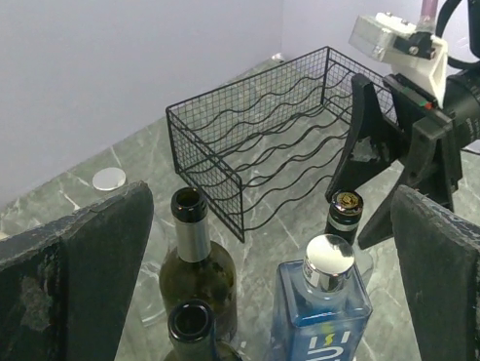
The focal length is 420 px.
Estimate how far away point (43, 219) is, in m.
0.663
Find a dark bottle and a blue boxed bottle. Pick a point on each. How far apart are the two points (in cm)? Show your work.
Dark bottle: pixel (198, 272), depth ~ 38.0 cm
Blue boxed bottle: pixel (320, 299), depth ~ 29.4 cm
Difference across the image ~ 10.5 cm
Depth difference = 38.0 - 29.4 = 8.6 cm
Distance = sqrt(difference across the image**2 + depth difference**2) = sqrt(10.5**2 + 8.6**2) = 13.6 cm
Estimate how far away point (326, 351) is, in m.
0.318
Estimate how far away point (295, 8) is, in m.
1.041
